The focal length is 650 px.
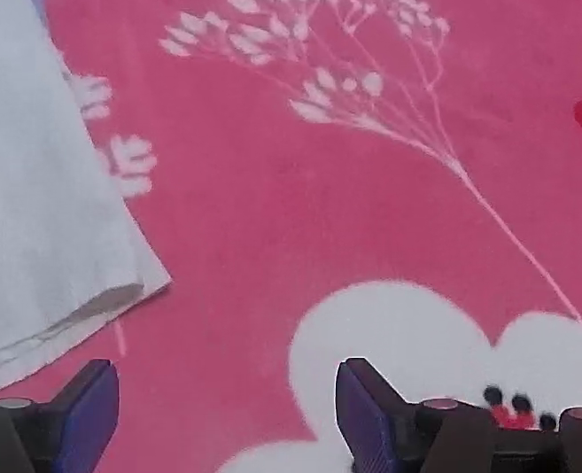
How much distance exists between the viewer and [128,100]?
343mm

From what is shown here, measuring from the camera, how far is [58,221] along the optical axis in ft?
0.89

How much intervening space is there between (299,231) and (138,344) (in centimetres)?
9.6

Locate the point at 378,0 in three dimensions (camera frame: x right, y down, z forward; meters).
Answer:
(0.064, -0.164, 0.444)

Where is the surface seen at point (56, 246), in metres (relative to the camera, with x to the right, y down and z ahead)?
(-0.099, 0.005, 0.270)

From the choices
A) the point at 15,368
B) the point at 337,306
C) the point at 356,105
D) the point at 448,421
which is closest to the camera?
the point at 448,421

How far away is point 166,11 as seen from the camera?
388mm

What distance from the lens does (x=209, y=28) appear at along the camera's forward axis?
0.39m

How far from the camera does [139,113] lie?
34.0cm

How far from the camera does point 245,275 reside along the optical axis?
0.30 metres

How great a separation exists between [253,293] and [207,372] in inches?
1.72

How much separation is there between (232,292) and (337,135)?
0.12m

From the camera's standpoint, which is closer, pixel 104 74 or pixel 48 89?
pixel 48 89

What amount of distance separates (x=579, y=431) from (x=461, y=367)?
0.22 m

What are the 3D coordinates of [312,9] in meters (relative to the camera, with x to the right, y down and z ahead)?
(0.016, -0.149, 0.420)

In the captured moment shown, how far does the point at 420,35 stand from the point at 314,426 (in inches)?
10.97

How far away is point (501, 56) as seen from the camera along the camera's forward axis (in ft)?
1.45

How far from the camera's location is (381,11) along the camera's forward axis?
0.44m

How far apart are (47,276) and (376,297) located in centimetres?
15.1

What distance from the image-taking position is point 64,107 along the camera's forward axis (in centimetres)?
28.5

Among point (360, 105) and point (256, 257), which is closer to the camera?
point (256, 257)

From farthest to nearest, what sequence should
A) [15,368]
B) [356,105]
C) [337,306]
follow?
1. [356,105]
2. [337,306]
3. [15,368]

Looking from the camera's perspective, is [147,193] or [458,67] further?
[458,67]
